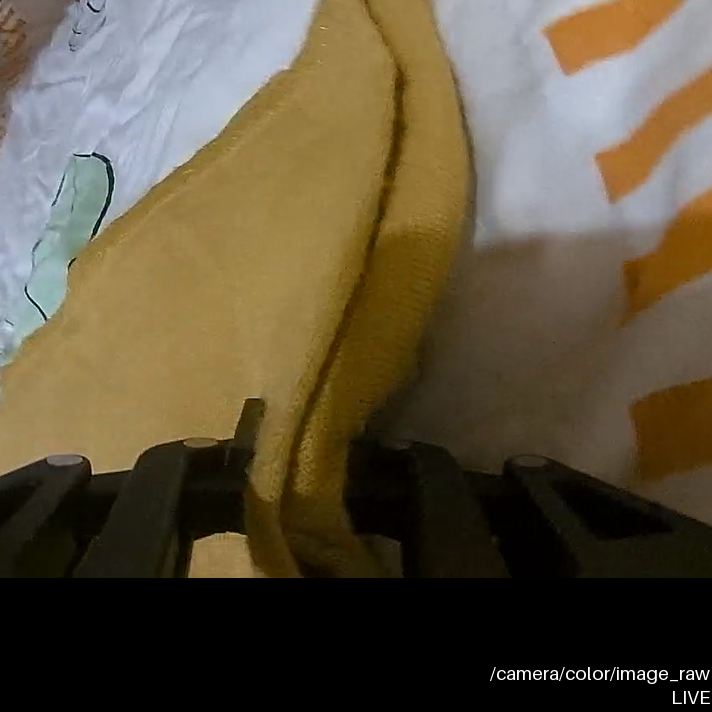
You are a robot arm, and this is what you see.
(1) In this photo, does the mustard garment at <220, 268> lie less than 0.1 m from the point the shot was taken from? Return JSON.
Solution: {"result": false}
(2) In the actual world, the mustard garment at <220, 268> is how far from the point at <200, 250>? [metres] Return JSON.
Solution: {"result_m": 0.016}
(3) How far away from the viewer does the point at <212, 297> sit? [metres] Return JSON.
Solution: {"result_m": 0.187}
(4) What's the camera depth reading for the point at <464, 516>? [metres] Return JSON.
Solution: {"result_m": 0.076}
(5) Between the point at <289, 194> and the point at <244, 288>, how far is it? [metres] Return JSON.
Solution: {"result_m": 0.030}
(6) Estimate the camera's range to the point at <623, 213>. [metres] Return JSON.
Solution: {"result_m": 0.113}
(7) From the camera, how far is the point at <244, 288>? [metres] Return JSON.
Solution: {"result_m": 0.176}
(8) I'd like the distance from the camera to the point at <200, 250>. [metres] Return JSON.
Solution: {"result_m": 0.198}
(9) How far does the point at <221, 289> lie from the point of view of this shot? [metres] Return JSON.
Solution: {"result_m": 0.184}
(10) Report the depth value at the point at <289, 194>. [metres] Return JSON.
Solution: {"result_m": 0.169}
